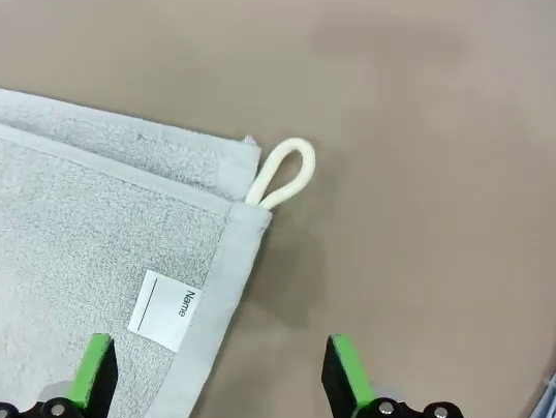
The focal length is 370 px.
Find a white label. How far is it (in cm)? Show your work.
Location: (164, 305)
Edges: (136, 300), (189, 321)
Span in the image = sqrt((189 - 136)^2 + (321 - 300)^2) = 57 px
Real span: about 2.7 cm
Distance from the camera = focal length * real span / span in the image = 370 * 2.7 / 57 = 17.5 cm
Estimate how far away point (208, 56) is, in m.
0.16
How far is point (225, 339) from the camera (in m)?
0.17
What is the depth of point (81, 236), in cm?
17.1
